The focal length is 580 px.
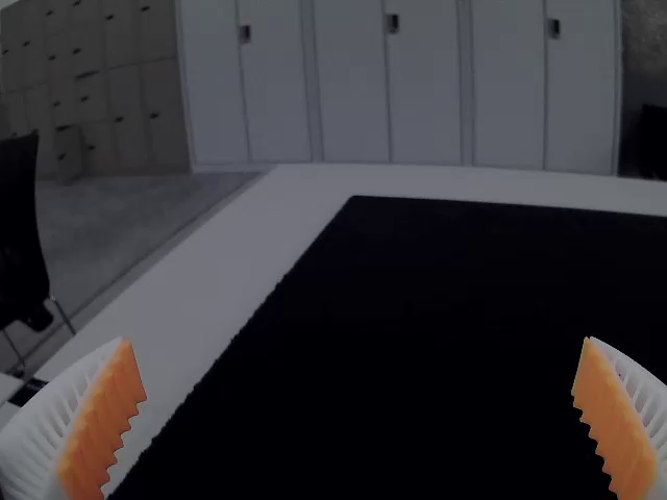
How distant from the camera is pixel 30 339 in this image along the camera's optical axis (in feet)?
7.464

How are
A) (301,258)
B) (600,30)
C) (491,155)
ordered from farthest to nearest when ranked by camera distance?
(491,155) > (600,30) > (301,258)

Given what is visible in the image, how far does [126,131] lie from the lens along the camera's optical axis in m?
4.079

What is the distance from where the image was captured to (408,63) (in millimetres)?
3311

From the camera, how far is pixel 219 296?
25.17 inches

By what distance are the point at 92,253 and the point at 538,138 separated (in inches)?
109.54

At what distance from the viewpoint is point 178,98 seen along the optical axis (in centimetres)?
385.1

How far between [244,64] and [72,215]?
5.519ft

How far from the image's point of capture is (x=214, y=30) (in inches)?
138.00

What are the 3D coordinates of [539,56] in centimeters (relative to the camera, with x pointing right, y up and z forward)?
(104.6, 121.3, 308.6)

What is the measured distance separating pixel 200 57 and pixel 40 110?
6.004 feet

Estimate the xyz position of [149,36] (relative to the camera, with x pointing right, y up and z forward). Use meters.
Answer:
(-1.581, 1.648, 3.666)

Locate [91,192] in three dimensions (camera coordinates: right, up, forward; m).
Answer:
(-2.252, 0.563, 4.229)

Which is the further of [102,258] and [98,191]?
[98,191]

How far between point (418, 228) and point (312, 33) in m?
2.955

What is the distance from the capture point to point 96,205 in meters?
3.902

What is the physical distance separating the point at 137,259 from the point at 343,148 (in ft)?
4.958

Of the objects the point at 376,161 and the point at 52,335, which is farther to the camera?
the point at 376,161

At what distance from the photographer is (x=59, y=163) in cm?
436.3

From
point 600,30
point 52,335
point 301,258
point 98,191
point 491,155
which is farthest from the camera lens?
point 98,191

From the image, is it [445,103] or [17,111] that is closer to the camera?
[445,103]

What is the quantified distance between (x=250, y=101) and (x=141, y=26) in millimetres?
1118

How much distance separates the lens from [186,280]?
2.235ft
